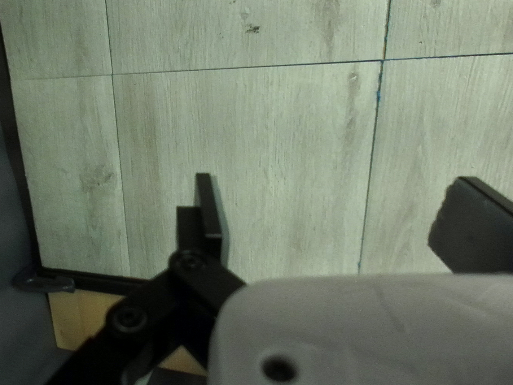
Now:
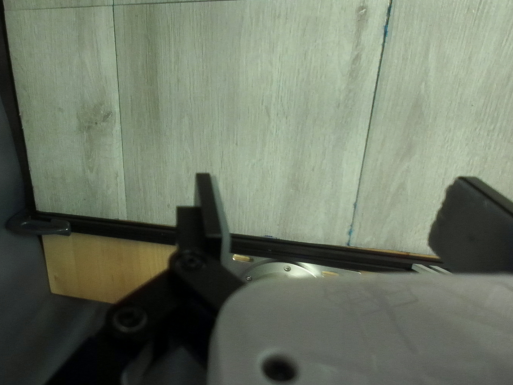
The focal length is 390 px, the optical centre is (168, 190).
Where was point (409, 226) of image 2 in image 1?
hidden
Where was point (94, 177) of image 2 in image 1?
[97, 235]
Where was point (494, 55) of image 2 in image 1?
[489, 118]
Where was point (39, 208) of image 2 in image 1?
[44, 265]
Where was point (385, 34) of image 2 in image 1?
[378, 99]
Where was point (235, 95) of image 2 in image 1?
[232, 157]
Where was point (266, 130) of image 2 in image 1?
[265, 190]
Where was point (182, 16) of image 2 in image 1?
[178, 84]
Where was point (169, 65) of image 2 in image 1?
[167, 130]
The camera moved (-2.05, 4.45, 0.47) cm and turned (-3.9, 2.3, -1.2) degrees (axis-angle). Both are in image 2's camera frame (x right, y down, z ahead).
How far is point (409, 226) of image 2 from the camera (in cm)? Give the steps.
In image 1: hidden, so can't triangulate
Estimated depth: about 47.2 cm
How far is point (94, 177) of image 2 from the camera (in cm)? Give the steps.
In image 1: (97, 235)
Lens distortion: small
Without the rotation = (97, 235) rotated by (3.9, -2.3, 1.2) degrees = (80, 207)
Disparity in y = 207 - 177 = 30 px
Pixels from centre = 207 - 190 = 17 px
Depth = (focal length * move down - pixels from centre * move ahead) / disparity = (390 * 4.45 - 17 * 0.47) / 30 = (1735.5 - 7.99) / 30 = 1727.51 / 30 = 57.6 cm
